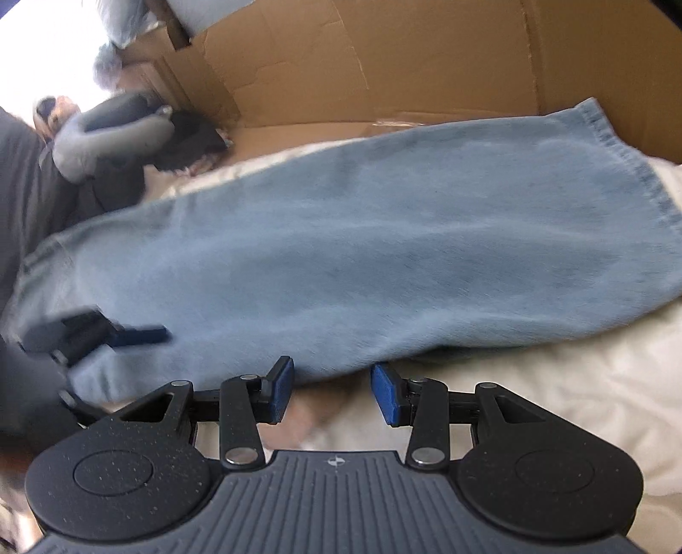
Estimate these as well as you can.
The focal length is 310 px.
**So how far away from us is pixel <572, 323> in this picture? (in centimetres) Just the number.**
13.3

**How far does pixel <279, 198> lie from the point of view of this shot? (in centimetres) Just the number.**
28.5

**how much further is the jeans near <383, 255> than pixel <273, 354> from the cam
(in centimetres) Just the number.**
3.7

**Order pixel <330, 197> and pixel <134, 111> by distance to the camera: which is closest?**
pixel <330, 197>

**Camera-to-pixel <257, 45> range? (in centimetres) Just the number.**
35.3

**What's the depth to pixel <219, 53>? (in centimetres) Just the number.**
38.9

